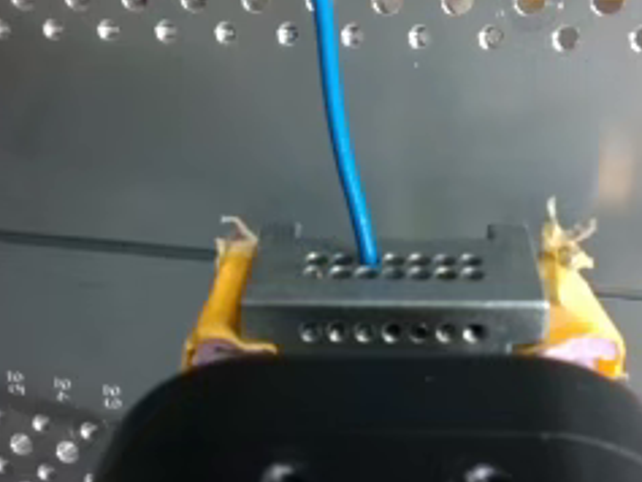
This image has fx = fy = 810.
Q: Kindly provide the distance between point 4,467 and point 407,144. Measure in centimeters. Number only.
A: 20.5
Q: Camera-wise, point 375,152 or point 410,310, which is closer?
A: point 410,310
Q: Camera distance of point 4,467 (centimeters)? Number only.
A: 32.4
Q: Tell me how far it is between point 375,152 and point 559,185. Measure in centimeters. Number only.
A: 5.5
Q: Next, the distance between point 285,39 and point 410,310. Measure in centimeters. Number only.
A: 15.0
